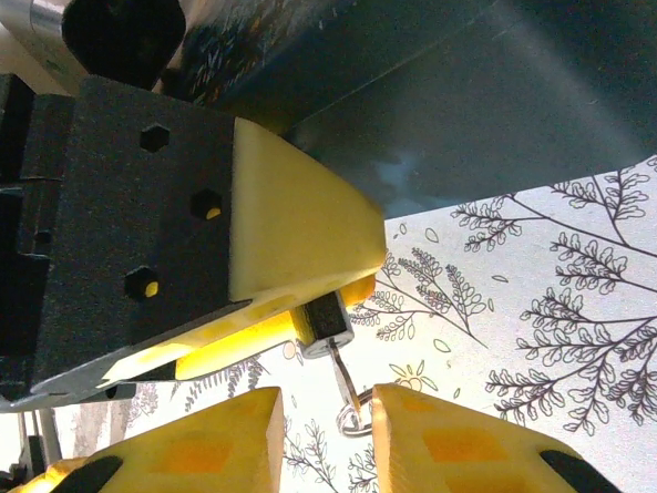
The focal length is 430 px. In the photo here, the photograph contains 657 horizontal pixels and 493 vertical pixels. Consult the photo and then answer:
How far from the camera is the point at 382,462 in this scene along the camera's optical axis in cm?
8.0

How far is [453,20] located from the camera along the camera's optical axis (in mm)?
61

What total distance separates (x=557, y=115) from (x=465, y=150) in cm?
2.1

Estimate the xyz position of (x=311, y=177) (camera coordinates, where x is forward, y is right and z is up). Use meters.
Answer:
(0.086, -0.003, 0.014)

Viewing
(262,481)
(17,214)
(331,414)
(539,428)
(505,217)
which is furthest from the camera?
(331,414)

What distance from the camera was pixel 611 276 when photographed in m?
0.106

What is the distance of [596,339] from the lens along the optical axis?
104mm

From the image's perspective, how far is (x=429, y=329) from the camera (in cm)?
14.0

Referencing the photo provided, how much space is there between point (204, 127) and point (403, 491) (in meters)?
0.069

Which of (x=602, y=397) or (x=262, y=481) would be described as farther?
(x=602, y=397)

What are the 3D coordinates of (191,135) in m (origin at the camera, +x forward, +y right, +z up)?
(0.079, -0.025, 0.020)

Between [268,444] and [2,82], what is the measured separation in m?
0.088

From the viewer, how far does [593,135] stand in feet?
0.279

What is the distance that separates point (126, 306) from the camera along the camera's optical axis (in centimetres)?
7.0

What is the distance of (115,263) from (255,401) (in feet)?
0.118

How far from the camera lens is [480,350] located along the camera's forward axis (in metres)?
0.125

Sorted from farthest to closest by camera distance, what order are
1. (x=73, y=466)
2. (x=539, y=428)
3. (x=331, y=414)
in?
(x=73, y=466) > (x=331, y=414) > (x=539, y=428)

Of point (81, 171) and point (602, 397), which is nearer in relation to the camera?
point (81, 171)

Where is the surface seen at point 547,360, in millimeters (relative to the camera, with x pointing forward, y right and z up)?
(111, 56, -29)

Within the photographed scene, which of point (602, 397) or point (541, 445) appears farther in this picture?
point (602, 397)

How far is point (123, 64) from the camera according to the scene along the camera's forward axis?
0.419 feet

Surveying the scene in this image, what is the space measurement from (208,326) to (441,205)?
8.3 cm

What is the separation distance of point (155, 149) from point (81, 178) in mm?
14
